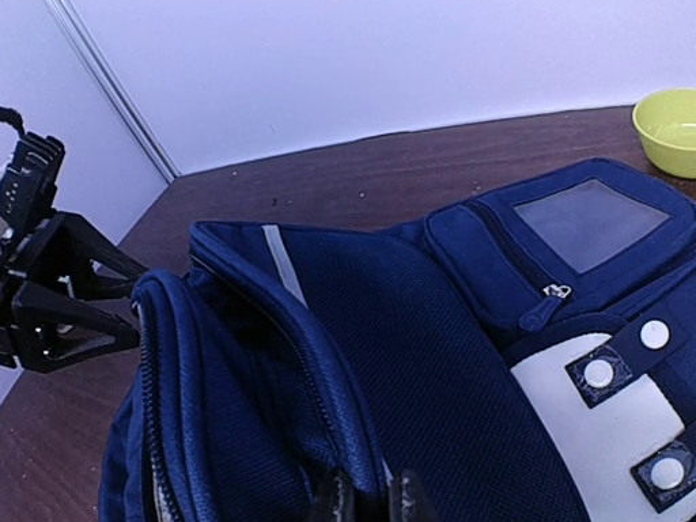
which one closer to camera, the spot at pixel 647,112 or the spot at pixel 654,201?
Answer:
the spot at pixel 654,201
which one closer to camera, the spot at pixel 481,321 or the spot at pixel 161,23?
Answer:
the spot at pixel 481,321
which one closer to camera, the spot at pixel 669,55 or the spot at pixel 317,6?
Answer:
the spot at pixel 669,55
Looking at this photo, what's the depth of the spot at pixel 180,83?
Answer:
about 743 millimetres
